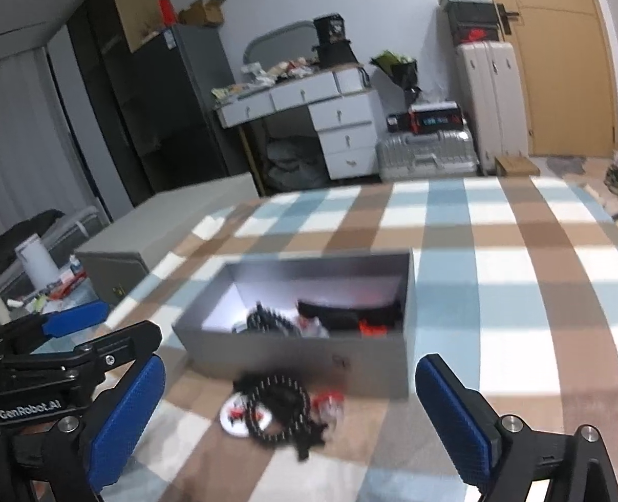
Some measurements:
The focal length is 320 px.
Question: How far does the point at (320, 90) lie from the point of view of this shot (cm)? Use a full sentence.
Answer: Relative to the camera, the point at (320, 90) sits at a depth of 154.6cm.

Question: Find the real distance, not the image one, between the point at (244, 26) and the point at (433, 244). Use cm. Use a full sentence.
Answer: The distance separating the point at (244, 26) and the point at (433, 244) is roughly 230.3cm.

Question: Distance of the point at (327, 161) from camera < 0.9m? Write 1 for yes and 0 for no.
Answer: 0

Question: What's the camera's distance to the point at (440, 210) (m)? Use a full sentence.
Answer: Along the camera's viewing axis, the point at (440, 210) is 0.421m out.

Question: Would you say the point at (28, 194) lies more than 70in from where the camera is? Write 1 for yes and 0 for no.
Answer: 1

